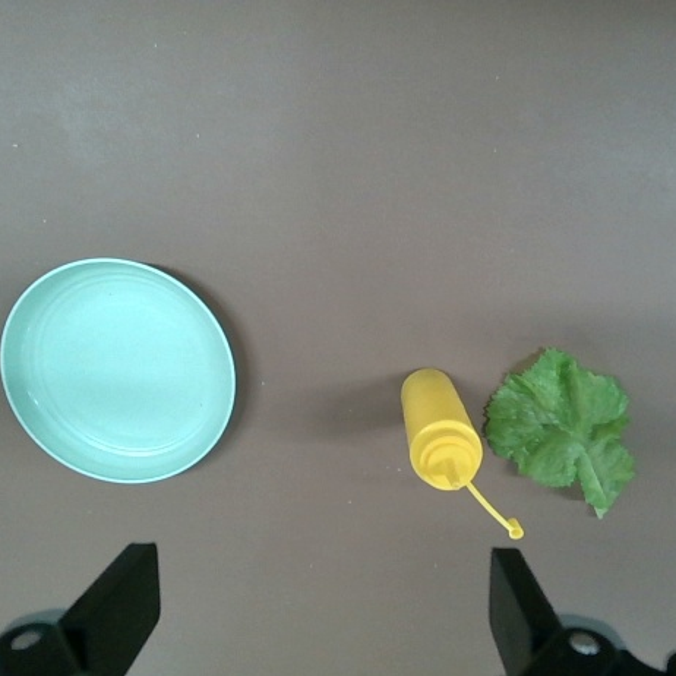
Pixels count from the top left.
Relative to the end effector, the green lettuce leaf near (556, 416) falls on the right.
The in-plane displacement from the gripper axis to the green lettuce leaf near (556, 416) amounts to 0.182 m to the right and 0.034 m down.
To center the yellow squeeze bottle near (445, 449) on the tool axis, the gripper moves 0.063 m to the right and 0.024 m down.
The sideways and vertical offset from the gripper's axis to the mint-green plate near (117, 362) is 0.203 m to the left and 0.014 m up.
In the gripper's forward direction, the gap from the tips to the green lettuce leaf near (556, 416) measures 0.332 m.
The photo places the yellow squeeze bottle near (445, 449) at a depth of 0.359 m.
